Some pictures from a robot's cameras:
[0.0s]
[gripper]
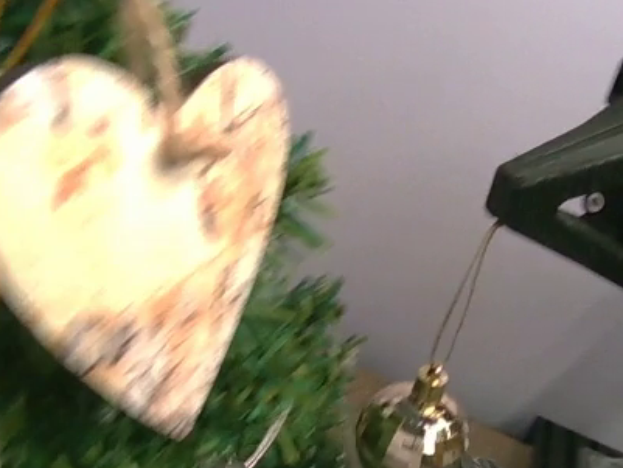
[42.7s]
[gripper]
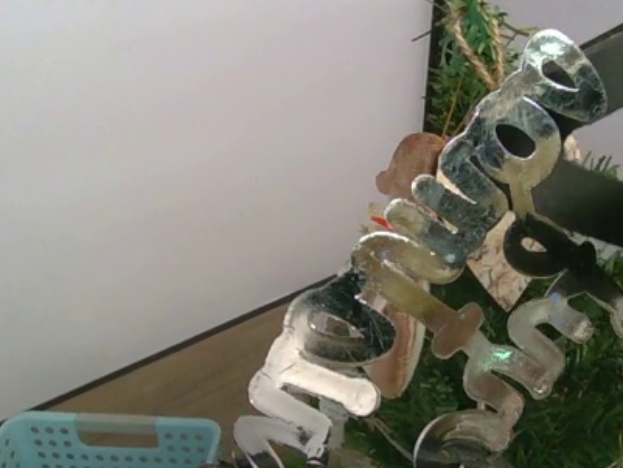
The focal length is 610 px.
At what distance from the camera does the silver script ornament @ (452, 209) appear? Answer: Close to 8.7 cm.
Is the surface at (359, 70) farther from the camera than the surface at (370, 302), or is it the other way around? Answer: The surface at (359, 70) is further away.
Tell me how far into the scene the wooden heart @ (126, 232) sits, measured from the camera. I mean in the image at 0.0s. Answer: The camera is 10.8 cm from the wooden heart @ (126, 232).
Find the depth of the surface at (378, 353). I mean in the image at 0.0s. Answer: Close to 82.7 cm.
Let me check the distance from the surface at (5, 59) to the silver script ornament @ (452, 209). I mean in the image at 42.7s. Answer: They're about 63.3 cm apart.
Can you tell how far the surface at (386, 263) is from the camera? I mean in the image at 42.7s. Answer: The depth is 8.8 cm.
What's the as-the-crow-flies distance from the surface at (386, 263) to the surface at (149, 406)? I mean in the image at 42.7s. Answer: Roughly 69.5 cm.
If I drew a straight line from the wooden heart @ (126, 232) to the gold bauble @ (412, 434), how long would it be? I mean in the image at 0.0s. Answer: The distance is about 12.5 cm.
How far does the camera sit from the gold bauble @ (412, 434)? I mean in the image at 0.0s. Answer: 19.3 cm, roughly.
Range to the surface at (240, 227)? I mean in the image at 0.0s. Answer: About 13.6 cm.
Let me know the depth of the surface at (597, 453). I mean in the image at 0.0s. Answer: Its depth is about 72.2 cm.
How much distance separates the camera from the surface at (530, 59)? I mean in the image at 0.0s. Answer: 64.9 cm.
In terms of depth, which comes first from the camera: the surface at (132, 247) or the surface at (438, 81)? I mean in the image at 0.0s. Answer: The surface at (132, 247) is nearer the lens.
